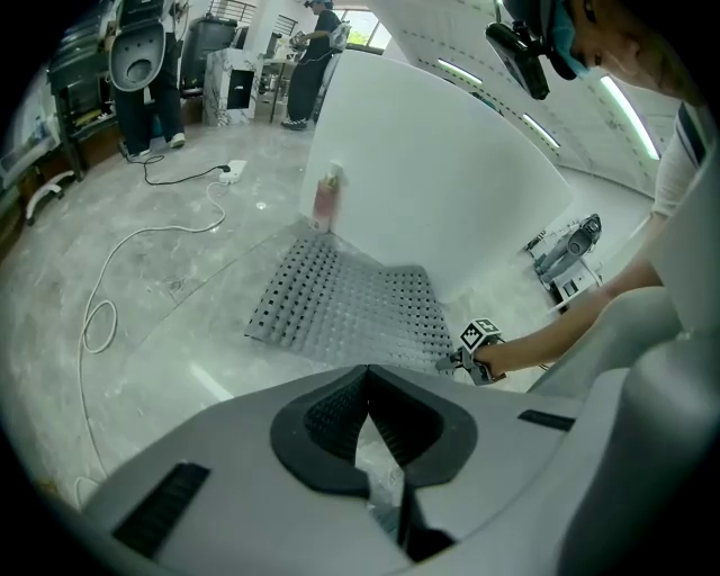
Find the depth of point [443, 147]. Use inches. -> 12.6 inches
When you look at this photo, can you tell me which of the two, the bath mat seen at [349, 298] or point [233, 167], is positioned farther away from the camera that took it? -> Point [233, 167]
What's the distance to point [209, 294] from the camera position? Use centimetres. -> 33.9 centimetres
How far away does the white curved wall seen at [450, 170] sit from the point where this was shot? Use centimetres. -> 34.9 centimetres
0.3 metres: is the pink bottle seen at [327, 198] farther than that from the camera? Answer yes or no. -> Yes
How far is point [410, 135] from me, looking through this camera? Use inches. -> 13.0 inches
